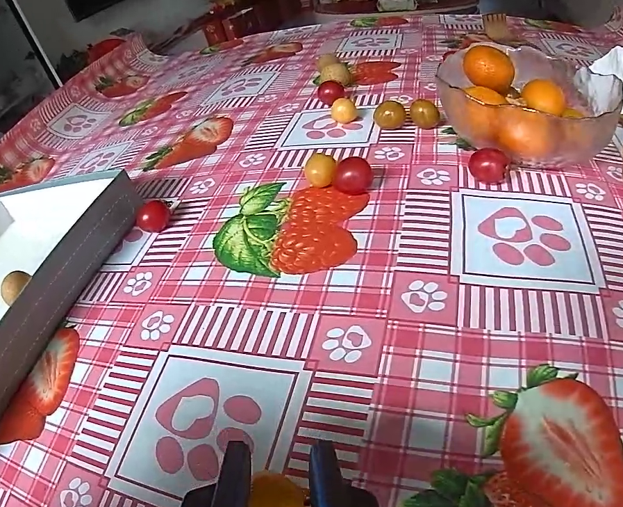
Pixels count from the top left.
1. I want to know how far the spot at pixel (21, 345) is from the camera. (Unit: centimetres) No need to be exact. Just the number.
19
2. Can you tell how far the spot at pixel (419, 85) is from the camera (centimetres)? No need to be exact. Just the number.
35
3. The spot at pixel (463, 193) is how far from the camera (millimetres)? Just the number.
226
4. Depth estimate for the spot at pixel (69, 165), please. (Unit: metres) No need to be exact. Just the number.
0.42
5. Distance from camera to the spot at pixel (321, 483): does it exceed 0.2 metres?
No
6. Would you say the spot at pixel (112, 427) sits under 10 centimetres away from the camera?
No
